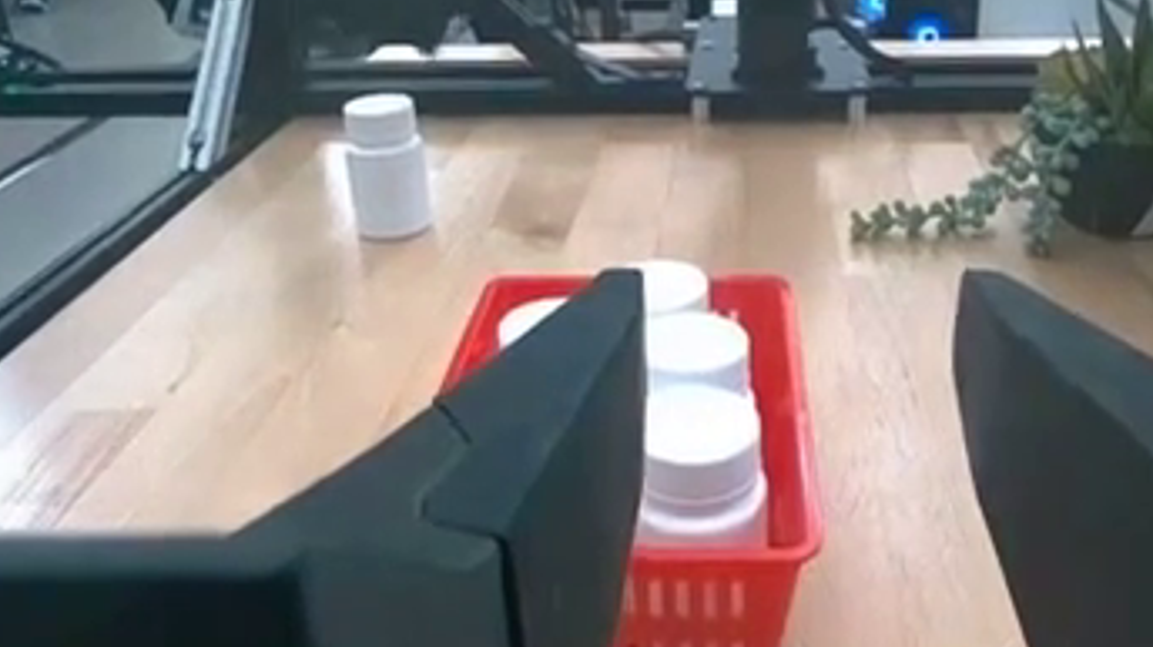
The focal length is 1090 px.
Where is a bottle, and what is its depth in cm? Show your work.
Location: (383, 149)
Edges: (380, 94), (393, 238)
Span in the image = sqrt((393 - 380)**2 + (238 - 94)**2) = 145 px
Physical span ~ 7.5 cm
Depth = focal length * physical span / span in the image = 1090 * 7.5 / 145 = 56.4 cm
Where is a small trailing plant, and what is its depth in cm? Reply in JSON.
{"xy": [1127, 88], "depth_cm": 53.3}
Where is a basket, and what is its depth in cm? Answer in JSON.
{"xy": [705, 618], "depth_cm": 28.4}
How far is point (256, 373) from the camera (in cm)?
45.0
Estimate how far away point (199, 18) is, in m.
0.757
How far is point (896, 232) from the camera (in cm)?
57.3
